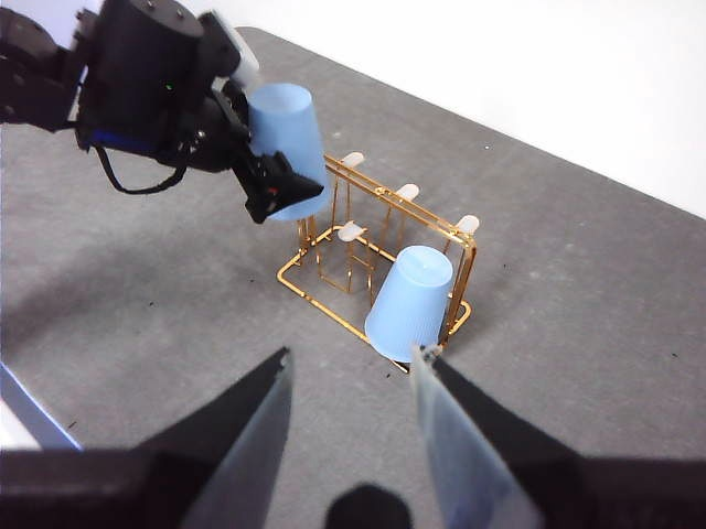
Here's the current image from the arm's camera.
Q1. How far into the scene is the blue ribbed plastic cup near x=405, y=319, counting from the camera, in centimeters?
A1. Roughly 48.3 centimeters.

Q2. Relative to my fingertips, how far to the side is the blue ribbed plastic cup near x=405, y=319, in centimeters?
A2. Right: 4.3 centimeters.

